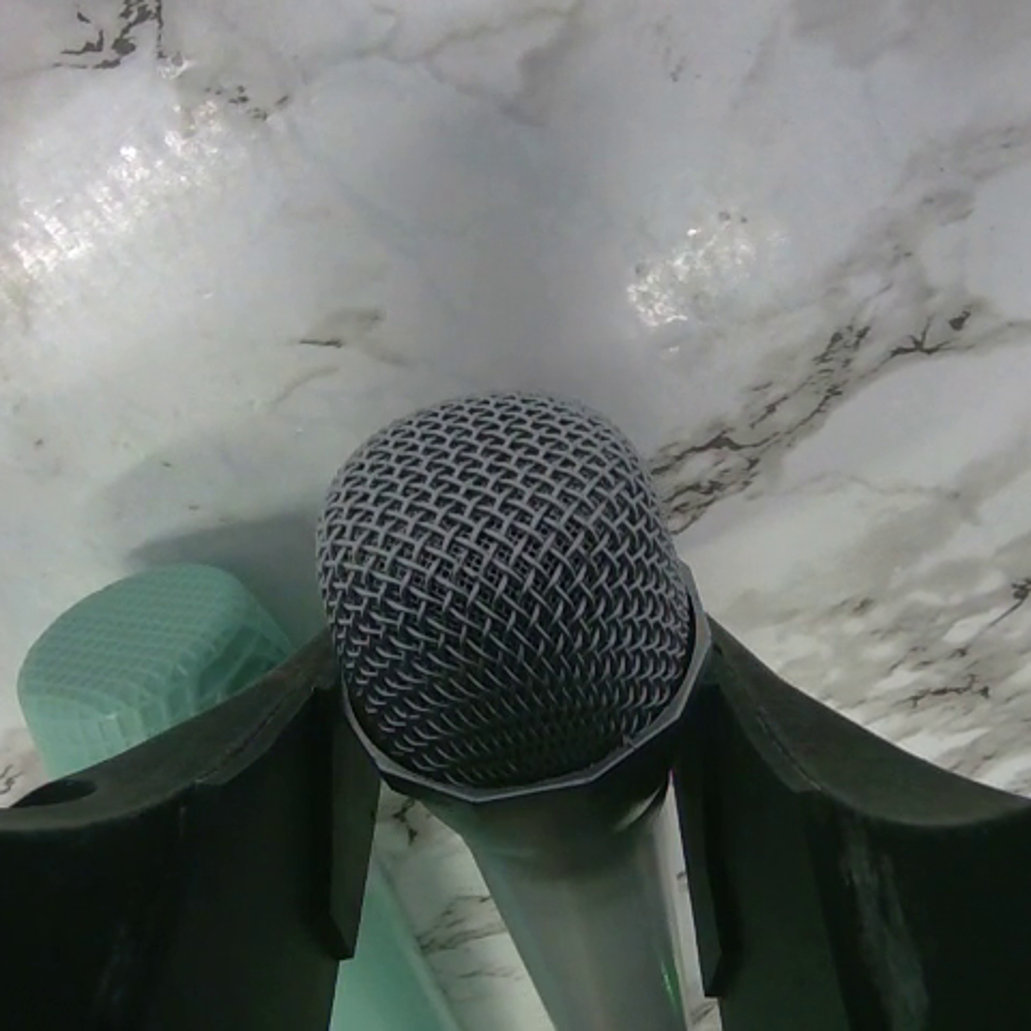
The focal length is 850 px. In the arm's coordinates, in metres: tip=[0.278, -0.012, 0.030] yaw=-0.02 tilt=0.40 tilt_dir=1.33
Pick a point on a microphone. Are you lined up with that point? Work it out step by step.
Microphone: pixel (518, 623)
Spot straight below the gripper: (529, 631)
Error right in the picture ≈ -0.003 m
Error up in the picture ≈ 0.029 m
Picture right, in the arm's axes = (cos(yaw), sin(yaw)) = (cos(-0.02), sin(-0.02)) = (1.000, -0.020)
Picture up, in the arm's axes = (-sin(yaw), cos(yaw)) = (0.020, 1.000)
Move = error right × picture right + error up × picture up = -0.003 × (1.000, -0.020) + 0.029 × (0.020, 1.000) = (-0.002, 0.029) m
Goal = tip + move = (0.278, -0.012) + (-0.002, 0.029) = (0.276, 0.017) m
Length of the move = √((-0.002)² + 0.029²) = 0.029 m
Lined up (within 0.02 m)? 0.029 ≥ 0.02, so no
